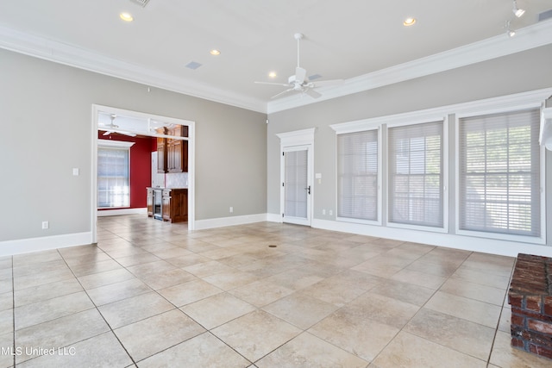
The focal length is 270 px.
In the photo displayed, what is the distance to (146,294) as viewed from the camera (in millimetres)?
2834

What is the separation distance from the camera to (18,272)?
347 centimetres

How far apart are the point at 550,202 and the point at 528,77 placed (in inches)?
78.7

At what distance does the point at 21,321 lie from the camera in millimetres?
2287

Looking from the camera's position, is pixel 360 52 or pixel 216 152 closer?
pixel 360 52

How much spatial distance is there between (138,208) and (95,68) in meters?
6.48

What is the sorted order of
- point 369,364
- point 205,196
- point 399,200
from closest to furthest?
point 369,364 < point 399,200 < point 205,196

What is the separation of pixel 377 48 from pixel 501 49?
197cm

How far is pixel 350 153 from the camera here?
251 inches

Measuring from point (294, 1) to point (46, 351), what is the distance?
14.2 feet

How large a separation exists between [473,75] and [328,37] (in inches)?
106

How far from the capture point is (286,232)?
640 centimetres

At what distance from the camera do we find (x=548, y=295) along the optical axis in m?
1.87

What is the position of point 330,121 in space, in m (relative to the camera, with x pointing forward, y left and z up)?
(6.67, -1.37, 1.56)

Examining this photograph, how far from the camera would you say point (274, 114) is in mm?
8023

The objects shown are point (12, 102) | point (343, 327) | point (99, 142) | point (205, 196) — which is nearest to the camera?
point (343, 327)

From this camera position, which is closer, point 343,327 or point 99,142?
point 343,327

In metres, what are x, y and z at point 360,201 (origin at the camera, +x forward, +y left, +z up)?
(6.16, -1.97, -0.40)

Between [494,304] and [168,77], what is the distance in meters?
6.66

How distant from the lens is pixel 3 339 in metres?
2.02

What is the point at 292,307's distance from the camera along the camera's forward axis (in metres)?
2.58

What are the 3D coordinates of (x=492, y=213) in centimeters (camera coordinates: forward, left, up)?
(455, -369, -50)

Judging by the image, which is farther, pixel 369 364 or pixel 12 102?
pixel 12 102
